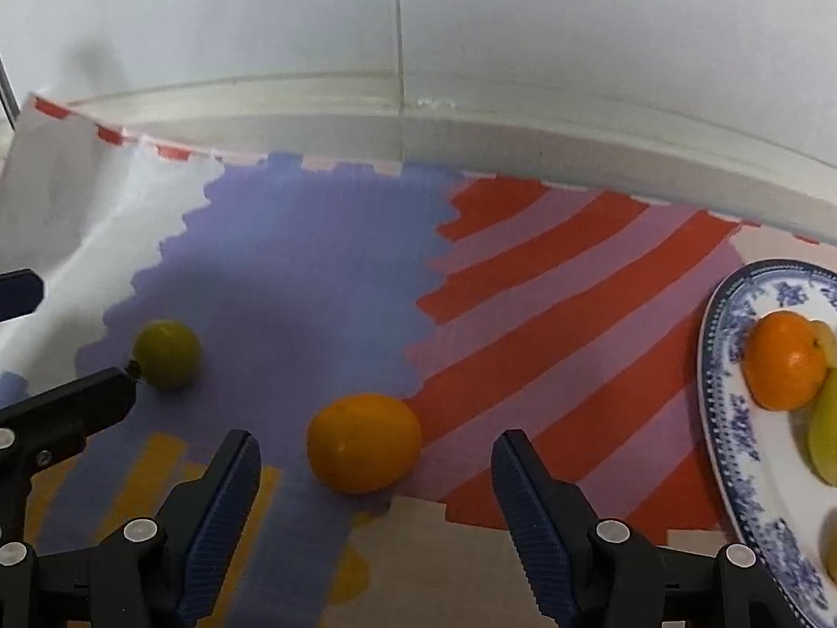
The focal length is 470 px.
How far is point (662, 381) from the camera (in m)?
0.164
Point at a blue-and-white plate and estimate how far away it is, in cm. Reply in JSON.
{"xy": [744, 477], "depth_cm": 11.9}
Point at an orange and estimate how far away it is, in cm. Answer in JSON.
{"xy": [363, 443], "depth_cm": 13.2}
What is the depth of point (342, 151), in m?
0.273
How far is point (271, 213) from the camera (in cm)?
25.5
